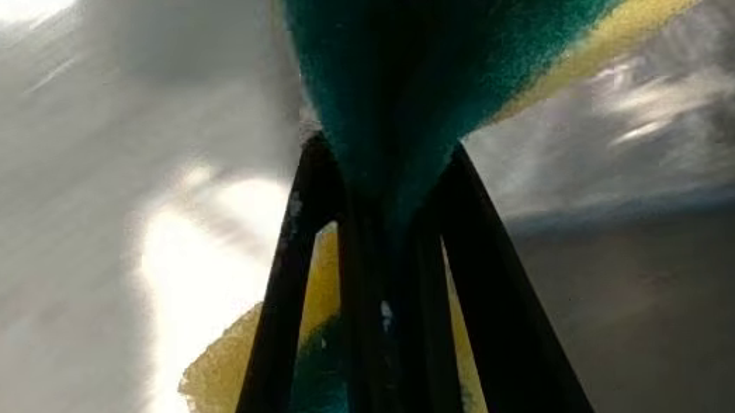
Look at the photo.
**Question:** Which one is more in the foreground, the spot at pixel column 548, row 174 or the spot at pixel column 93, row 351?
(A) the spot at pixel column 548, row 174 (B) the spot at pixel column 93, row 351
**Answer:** B

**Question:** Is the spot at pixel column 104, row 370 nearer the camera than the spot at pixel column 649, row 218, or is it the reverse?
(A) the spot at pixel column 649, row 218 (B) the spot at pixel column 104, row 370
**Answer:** B

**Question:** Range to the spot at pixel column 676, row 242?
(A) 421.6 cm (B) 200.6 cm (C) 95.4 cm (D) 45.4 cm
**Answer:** D

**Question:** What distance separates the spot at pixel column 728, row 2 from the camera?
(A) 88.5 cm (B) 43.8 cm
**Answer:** B

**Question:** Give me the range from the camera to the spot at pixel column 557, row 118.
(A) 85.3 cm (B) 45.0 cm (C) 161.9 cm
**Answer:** B

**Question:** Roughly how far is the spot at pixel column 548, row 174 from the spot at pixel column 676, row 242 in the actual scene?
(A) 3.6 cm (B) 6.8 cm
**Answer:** B

